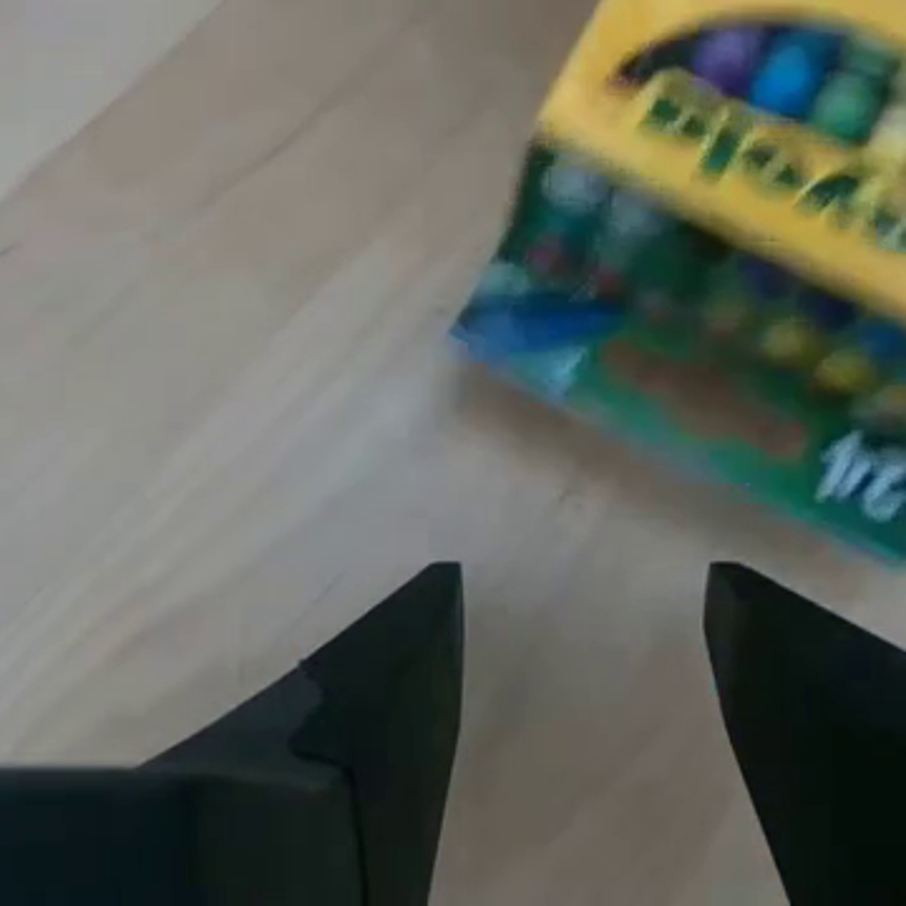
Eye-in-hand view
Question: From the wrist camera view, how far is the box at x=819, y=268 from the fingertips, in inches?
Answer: The gap from the gripper tips to the box at x=819, y=268 is around 2.0 inches.

